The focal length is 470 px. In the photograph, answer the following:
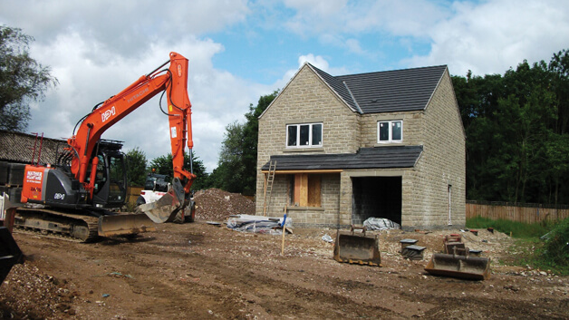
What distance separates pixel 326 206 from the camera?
22877 mm

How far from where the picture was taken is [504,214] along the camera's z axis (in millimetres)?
33035

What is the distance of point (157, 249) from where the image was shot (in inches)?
545

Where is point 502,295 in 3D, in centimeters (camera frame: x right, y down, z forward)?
(457, 283, 989)

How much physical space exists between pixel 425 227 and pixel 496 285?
452 inches

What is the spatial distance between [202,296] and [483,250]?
44.5 ft

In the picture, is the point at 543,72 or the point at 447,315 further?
the point at 543,72

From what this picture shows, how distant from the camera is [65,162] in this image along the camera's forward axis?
14906mm

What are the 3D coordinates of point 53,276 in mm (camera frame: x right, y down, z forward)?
(-4299, 2179, 8791)

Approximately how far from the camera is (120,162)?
15.2 meters

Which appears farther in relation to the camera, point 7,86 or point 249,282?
point 7,86

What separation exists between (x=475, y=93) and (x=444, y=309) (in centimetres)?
4497

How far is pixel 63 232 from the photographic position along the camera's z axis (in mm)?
14276

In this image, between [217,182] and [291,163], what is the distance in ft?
128

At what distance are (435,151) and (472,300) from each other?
1561 centimetres

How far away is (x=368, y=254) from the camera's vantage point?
13268 mm

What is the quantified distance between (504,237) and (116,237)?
20.3 meters

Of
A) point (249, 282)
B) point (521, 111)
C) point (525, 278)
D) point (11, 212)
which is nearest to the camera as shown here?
point (11, 212)

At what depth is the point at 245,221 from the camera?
2099 cm

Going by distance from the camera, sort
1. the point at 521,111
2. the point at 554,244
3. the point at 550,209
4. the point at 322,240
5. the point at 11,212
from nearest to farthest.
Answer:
1. the point at 11,212
2. the point at 554,244
3. the point at 322,240
4. the point at 550,209
5. the point at 521,111

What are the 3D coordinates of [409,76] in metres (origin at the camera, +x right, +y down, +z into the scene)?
(6.76, -4.52, 25.57)

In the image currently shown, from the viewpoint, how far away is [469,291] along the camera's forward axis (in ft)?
33.2
